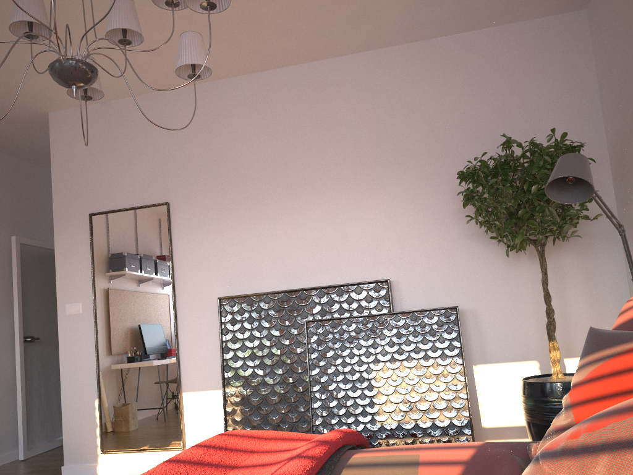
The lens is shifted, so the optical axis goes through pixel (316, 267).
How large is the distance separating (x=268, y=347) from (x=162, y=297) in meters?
0.94

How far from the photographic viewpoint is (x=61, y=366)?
4.30 metres

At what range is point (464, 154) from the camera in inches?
148

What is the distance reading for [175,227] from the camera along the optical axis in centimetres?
419

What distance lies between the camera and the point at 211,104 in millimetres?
4206

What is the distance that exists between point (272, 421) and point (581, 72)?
3140mm

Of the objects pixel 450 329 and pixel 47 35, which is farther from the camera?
pixel 450 329

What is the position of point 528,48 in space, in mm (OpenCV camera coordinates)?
(1449, -1495, 3736)

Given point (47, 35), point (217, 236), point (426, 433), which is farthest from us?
point (217, 236)

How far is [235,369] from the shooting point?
388 cm

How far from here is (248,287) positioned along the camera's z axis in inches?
158

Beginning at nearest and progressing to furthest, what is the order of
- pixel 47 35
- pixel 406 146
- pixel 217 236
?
1. pixel 47 35
2. pixel 406 146
3. pixel 217 236

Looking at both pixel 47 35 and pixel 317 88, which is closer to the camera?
pixel 47 35

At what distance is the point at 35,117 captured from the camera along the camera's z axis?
4.57 metres

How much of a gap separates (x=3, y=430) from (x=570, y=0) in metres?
5.68

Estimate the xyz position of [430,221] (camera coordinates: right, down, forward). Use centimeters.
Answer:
(79, -32, 378)

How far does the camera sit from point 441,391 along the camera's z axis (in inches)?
136

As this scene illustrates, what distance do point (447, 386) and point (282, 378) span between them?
112 centimetres

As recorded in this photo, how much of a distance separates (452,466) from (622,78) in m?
2.73

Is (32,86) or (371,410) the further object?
(32,86)

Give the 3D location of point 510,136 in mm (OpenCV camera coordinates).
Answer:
(1319, -886, 3713)

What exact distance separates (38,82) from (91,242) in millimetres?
1223

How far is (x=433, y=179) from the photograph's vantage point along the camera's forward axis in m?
3.80
